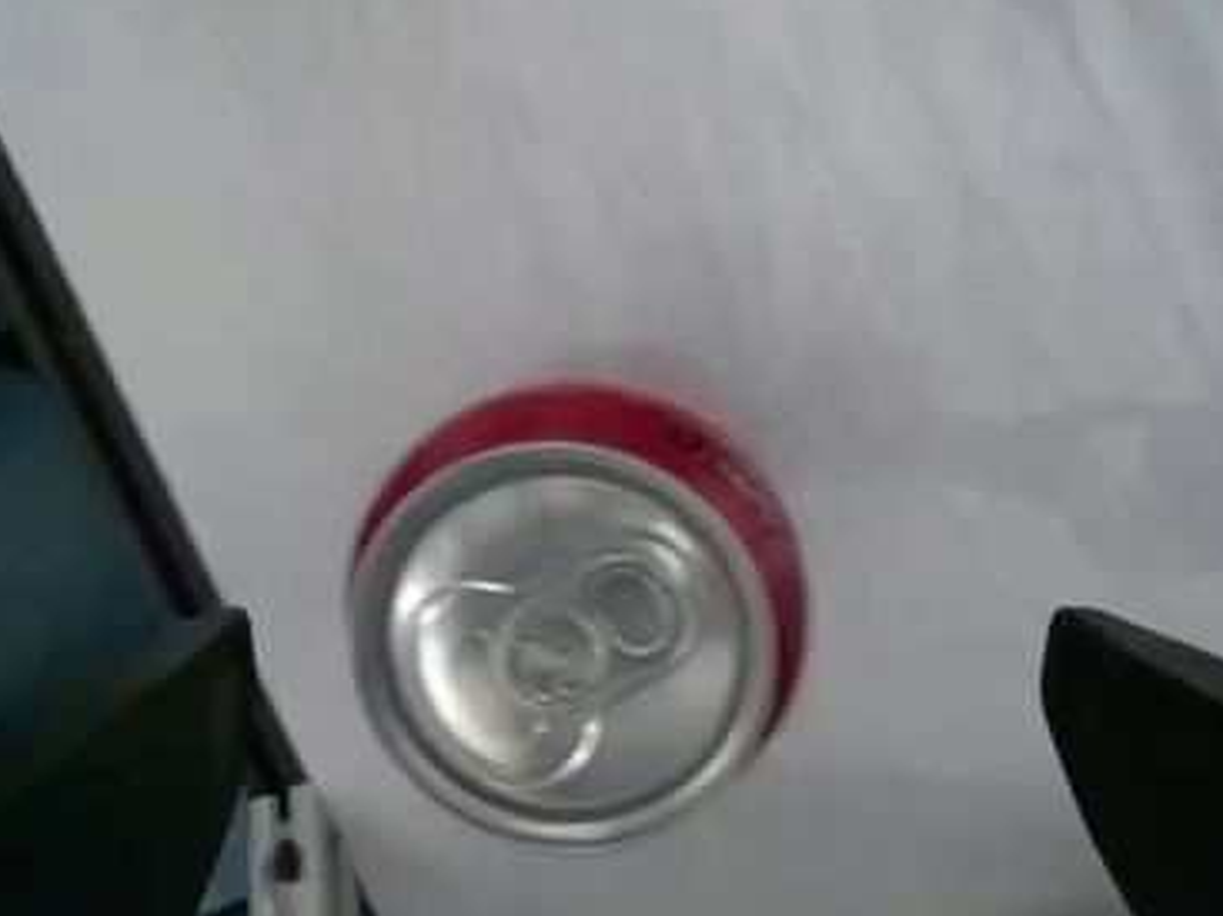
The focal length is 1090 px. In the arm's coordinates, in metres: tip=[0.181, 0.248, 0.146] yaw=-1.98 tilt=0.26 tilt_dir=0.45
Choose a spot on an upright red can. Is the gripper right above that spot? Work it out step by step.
Upright red can: at (569, 656)
Where the gripper would land: (694, 580)
Offset right in the picture ≈ -0.016 m
Offset up in the picture ≈ -0.010 m
Picture right, in the arm's axes = (cos(yaw), sin(yaw)) = (cos(-1.98), sin(-1.98)) = (-0.398, -0.917)
Picture up, in the arm's axes = (-sin(yaw), cos(yaw)) = (0.917, -0.398)
Move = offset right * picture right + offset up * picture up = -0.016 * (-0.398, -0.917) + (-0.010) * (0.917, -0.398) = (-0.003, 0.019) m
New position = tip + move = (0.181, 0.248) + (-0.003, 0.019) = (0.178, 0.267) m
Distance to move = sqrt((-0.003)^2 + 0.019^2) = 0.019 m
Lined up (within 0.02 m)? 0.019 < 0.02, so yes
